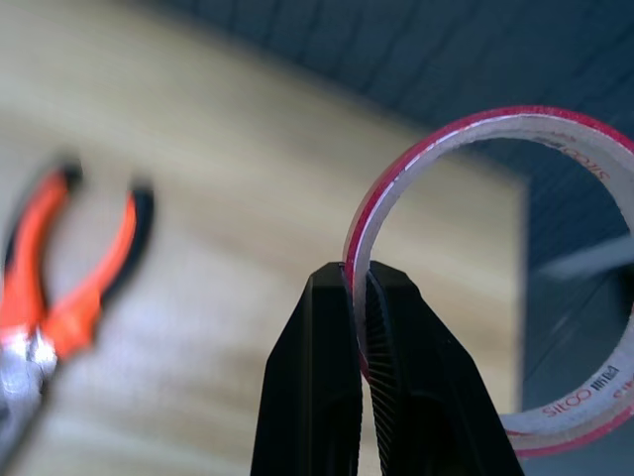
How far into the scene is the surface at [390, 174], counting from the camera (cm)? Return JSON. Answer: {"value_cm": 8.6}
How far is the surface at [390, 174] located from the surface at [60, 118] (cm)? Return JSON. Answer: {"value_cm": 19.4}
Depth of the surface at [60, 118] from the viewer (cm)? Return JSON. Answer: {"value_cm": 20.1}
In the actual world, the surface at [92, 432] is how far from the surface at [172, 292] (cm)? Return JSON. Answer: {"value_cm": 6.6}
